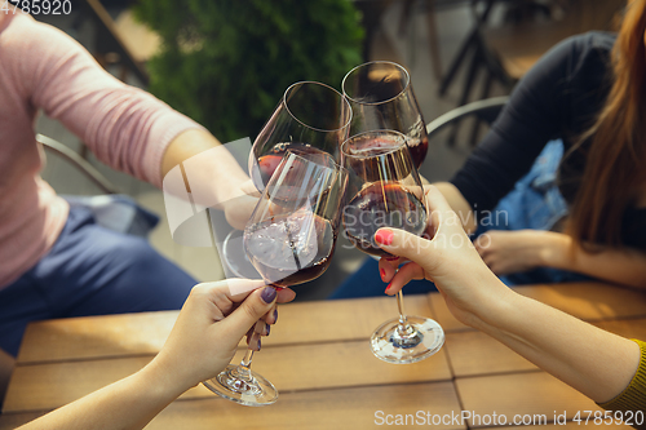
What size is the wine glass @ (287, 248) along its longest edge? Answer in mm.
Answer:
~210 mm.
Looking at the wine glass @ (287, 248), how wide is it? Answer in mm.
Answer:
~73 mm.
Checking: how far is the wine glass @ (287, 248) from my camera right now? Answer in mm.
Answer:
~584 mm.
